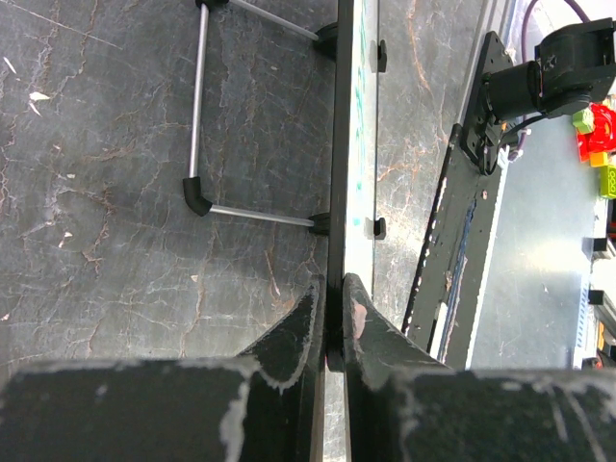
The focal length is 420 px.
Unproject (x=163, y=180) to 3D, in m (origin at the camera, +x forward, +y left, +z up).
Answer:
(0.263, 0.089, 0.031)

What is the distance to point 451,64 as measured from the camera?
0.49m

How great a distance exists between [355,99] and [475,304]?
401 millimetres

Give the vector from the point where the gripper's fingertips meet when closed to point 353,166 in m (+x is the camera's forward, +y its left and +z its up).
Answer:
(0.002, -0.007, 0.043)

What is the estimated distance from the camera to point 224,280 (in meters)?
0.28

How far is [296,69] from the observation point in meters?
0.34

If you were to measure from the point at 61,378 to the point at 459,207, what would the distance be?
1.590 ft

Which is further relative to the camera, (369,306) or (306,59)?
(306,59)

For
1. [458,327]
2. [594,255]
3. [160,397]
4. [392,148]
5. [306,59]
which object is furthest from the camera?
[594,255]

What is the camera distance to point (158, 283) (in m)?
0.26

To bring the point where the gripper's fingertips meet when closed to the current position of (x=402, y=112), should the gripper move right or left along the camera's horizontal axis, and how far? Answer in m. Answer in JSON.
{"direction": "right", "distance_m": 0.088}

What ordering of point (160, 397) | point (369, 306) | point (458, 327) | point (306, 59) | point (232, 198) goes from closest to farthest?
point (160, 397) < point (369, 306) < point (232, 198) < point (306, 59) < point (458, 327)

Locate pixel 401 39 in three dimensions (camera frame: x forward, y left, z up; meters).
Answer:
(0.429, -0.099, 0.201)

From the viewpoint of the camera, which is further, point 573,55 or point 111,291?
point 573,55

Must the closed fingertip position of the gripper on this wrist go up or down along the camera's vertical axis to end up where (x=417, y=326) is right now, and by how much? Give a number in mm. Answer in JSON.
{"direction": "down", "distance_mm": 77}

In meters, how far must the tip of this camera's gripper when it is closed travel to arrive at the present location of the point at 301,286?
0.18

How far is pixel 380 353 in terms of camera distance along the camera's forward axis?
0.262ft

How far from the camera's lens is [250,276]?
0.974 ft

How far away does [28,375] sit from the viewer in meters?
0.04

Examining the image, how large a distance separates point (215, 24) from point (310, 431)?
29.1cm

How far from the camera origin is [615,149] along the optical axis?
79.7cm

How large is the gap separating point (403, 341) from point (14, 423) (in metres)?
0.07

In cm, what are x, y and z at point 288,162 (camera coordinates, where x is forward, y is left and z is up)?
(32.5, 1.5, 5.3)

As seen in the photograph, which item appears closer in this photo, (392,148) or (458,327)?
(392,148)

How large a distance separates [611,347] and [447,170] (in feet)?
2.44

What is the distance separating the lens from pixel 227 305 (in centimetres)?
28.4

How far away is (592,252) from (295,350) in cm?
91.1
